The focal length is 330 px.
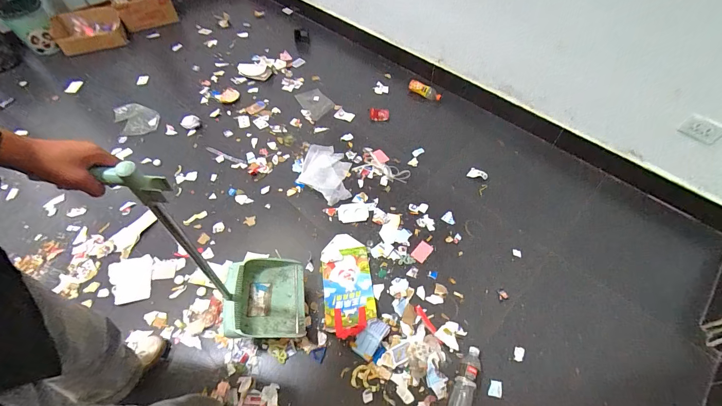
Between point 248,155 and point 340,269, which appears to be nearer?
point 340,269

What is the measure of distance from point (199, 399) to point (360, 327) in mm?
523

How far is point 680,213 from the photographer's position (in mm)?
1403

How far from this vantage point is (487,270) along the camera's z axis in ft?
4.23

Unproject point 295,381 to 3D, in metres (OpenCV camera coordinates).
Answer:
(-0.218, 0.594, 1.091)

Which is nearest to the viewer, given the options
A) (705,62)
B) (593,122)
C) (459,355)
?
(459,355)

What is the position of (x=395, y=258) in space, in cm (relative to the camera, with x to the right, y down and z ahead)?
(14.0, 22.4, 132.7)

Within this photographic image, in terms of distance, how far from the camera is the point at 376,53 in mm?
2088

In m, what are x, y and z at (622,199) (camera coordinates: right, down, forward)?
(1.160, -0.017, 1.455)

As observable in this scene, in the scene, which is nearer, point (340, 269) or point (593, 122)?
point (340, 269)

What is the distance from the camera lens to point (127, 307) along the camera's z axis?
3.957ft

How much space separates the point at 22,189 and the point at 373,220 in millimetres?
1607

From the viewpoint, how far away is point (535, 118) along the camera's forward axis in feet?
5.48

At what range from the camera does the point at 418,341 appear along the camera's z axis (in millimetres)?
1128

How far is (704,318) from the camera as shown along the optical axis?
1.15 metres

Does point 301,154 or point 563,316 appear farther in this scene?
point 301,154

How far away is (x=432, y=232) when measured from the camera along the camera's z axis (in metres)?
1.39

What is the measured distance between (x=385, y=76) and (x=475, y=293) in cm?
138.6

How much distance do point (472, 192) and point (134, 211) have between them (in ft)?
5.08

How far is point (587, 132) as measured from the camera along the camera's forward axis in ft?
5.02

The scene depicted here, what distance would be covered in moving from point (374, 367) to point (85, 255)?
1.25m

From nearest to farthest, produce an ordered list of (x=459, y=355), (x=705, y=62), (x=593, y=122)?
1. (x=459, y=355)
2. (x=705, y=62)
3. (x=593, y=122)

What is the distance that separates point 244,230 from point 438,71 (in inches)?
55.46
